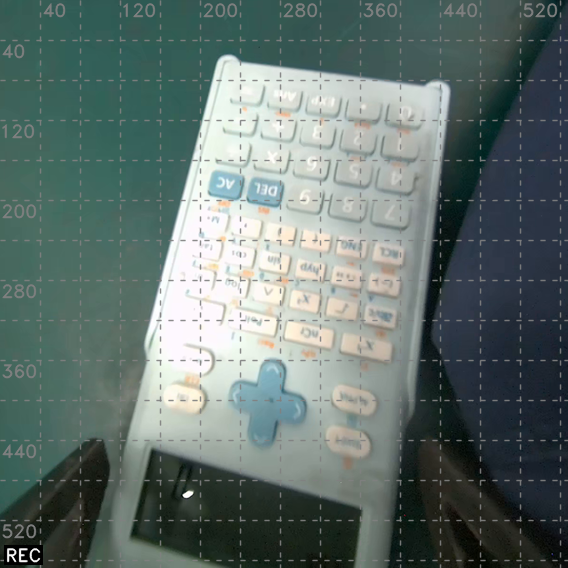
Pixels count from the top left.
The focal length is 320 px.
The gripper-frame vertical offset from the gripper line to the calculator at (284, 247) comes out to 5.2 cm up.
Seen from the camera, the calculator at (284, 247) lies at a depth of 10.1 cm.
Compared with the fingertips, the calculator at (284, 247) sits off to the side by 1.1 cm to the right.
